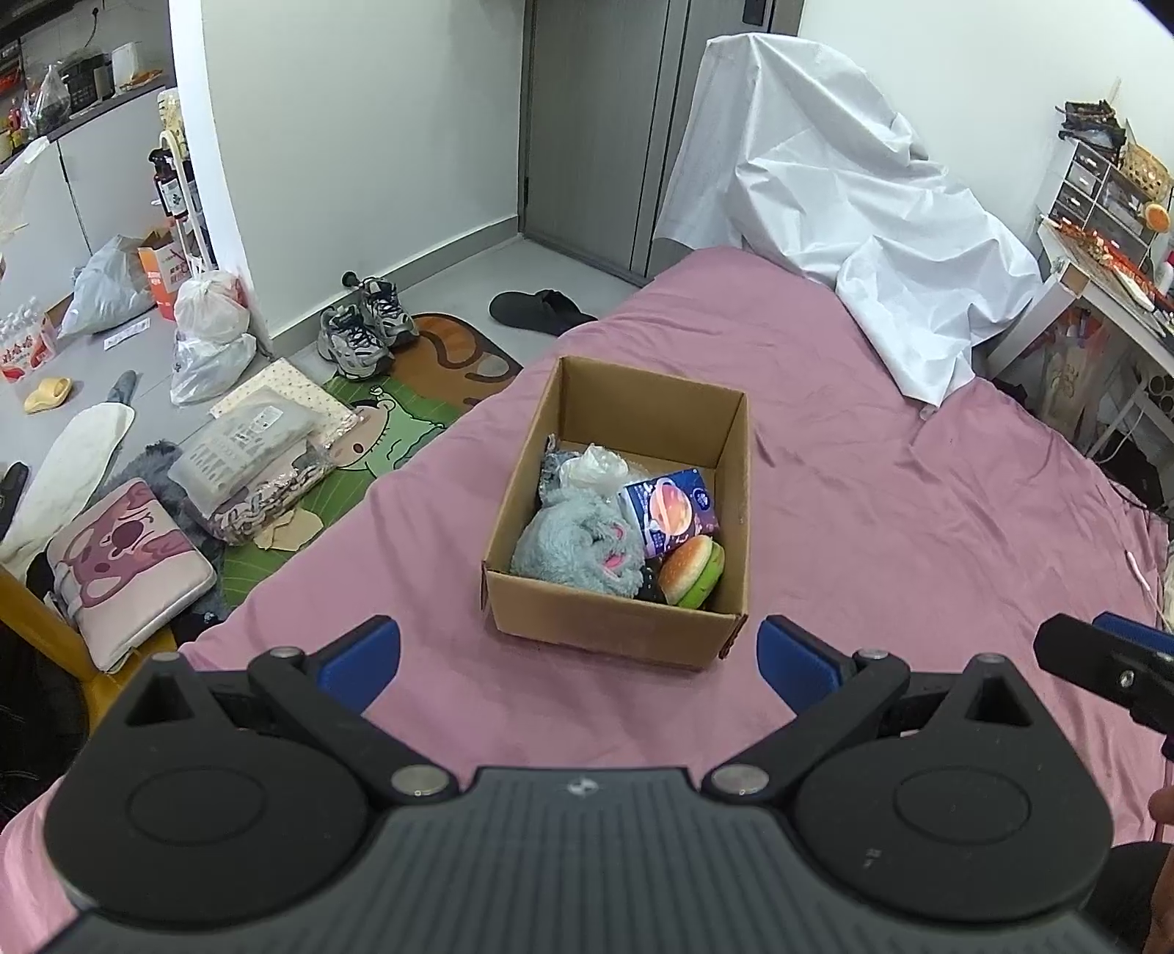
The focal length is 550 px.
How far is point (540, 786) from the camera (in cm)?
5.8
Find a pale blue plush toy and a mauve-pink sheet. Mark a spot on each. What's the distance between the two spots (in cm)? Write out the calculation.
Pale blue plush toy: pixel (577, 541), depth ≈ 34.0 cm
Mauve-pink sheet: pixel (935, 538), depth ≈ 43.9 cm
Offset in the image plane ≈ 33.9 cm
Depth offset = 43.9 − 34.0 = 9.9 cm
Total distance = √(offset in the image plane² + depth offset²) = √(33.9² + 9.9²) = 35.3 cm
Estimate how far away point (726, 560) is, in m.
0.364
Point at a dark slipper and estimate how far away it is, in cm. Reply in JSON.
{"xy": [548, 312], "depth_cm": 130.3}
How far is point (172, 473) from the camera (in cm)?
94.5
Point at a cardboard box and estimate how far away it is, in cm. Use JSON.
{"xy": [666, 422], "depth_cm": 44.9}
